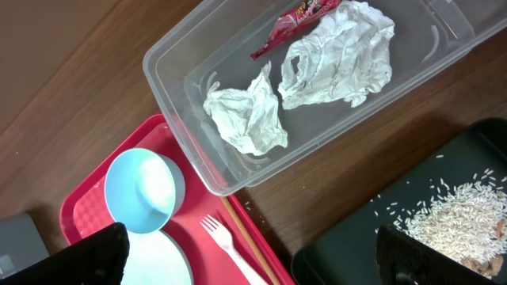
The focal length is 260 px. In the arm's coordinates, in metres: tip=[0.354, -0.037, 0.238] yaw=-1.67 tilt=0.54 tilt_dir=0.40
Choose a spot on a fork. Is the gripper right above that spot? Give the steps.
Fork: at (215, 229)
Spot straight below the gripper: (304, 176)
Offset right in the image ≈ -0.122 m
Offset up in the image ≈ -0.078 m
Image right, in the arm's axes = (cos(yaw), sin(yaw)) = (cos(-1.67), sin(-1.67)) = (-0.099, -0.995)
Image up, in the arm's axes = (-sin(yaw), cos(yaw)) = (0.995, -0.099)
Move = offset right × image right + offset up × image up = -0.122 × (-0.099, -0.995) + (-0.078) × (0.995, -0.099) = (-0.066, 0.129) m
Target = tip + move = (0.354, -0.037) + (-0.066, 0.129) = (0.288, 0.092) m
Distance to move = √((-0.066)² + 0.129²) = 0.145 m
Lined up (within 0.02 m)? 0.145 ≥ 0.02, so no
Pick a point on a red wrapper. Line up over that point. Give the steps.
Red wrapper: at (293, 22)
Spot straight below the gripper: (304, 176)
Offset right in the image ≈ -0.010 m
Offset up in the image ≈ 0.191 m
Image right, in the arm's axes = (cos(yaw), sin(yaw)) = (cos(-1.67), sin(-1.67)) = (-0.099, -0.995)
Image up, in the arm's axes = (-sin(yaw), cos(yaw)) = (0.995, -0.099)
Move = offset right × image right + offset up × image up = -0.010 × (-0.099, -0.995) + 0.191 × (0.995, -0.099) = (0.191, -0.009) m
Target = tip + move = (0.354, -0.037) + (0.191, -0.009) = (0.545, -0.046) m
Distance to move = √(0.191² + (-0.009)²) = 0.191 m
Lined up already (within 0.02 m)? 0.191 ≥ 0.02, so no
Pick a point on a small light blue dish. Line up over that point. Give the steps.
Small light blue dish: at (145, 182)
Spot straight below the gripper: (304, 176)
Offset right in the image ≈ -0.242 m
Offset up in the image ≈ -0.018 m
Image right, in the arm's axes = (cos(yaw), sin(yaw)) = (cos(-1.67), sin(-1.67)) = (-0.099, -0.995)
Image up, in the arm's axes = (-sin(yaw), cos(yaw)) = (0.995, -0.099)
Move = offset right × image right + offset up × image up = -0.242 × (-0.099, -0.995) + (-0.018) × (0.995, -0.099) = (0.006, 0.243) m
Target = tip + move = (0.354, -0.037) + (0.006, 0.243) = (0.360, 0.206) m
Distance to move = √(0.006² + 0.243²) = 0.243 m
Lined up already (within 0.02 m)? 0.243 ≥ 0.02, so no
